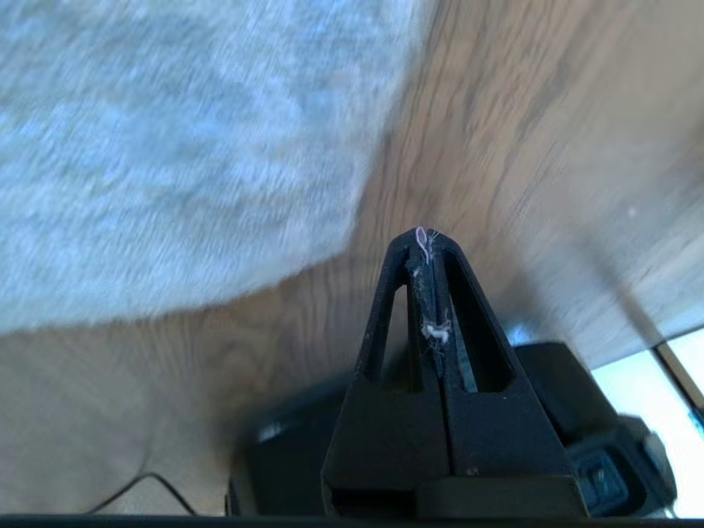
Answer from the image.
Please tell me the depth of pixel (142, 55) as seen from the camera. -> It's about 177mm away.
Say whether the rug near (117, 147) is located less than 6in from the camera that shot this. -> no
